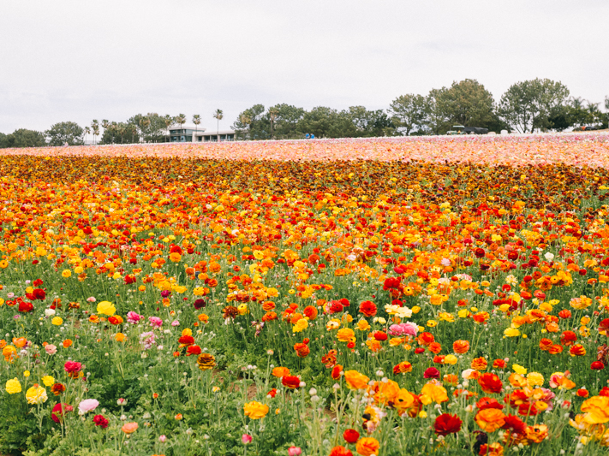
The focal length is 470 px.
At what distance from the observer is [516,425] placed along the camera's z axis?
6.13 ft

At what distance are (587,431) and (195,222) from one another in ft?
17.4

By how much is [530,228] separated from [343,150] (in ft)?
44.5

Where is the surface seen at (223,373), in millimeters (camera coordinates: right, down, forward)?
(-616, 1102, 3578)

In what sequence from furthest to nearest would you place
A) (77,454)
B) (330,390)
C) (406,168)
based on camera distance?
(406,168) > (330,390) > (77,454)

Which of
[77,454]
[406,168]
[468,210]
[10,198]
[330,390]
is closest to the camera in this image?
[77,454]

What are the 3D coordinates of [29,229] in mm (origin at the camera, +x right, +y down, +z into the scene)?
(-4088, 25, 6978)

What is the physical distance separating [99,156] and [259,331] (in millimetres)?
20794

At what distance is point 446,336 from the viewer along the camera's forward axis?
3903 millimetres

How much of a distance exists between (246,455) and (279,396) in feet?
1.56

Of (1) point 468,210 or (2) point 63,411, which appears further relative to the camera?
(1) point 468,210

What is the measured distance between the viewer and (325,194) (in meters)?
8.05

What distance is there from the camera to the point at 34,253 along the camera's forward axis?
5714mm

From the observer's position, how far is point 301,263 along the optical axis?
399cm

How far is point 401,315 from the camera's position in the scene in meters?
2.92

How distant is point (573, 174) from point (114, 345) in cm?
1014

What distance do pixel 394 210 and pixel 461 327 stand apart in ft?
9.97

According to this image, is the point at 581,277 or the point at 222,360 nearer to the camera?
the point at 222,360

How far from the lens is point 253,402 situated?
2.19m

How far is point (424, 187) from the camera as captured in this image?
414 inches

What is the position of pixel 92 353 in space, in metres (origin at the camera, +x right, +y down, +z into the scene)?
(-1.63, 0.97, 3.61)

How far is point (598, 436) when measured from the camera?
2030 millimetres

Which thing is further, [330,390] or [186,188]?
[186,188]
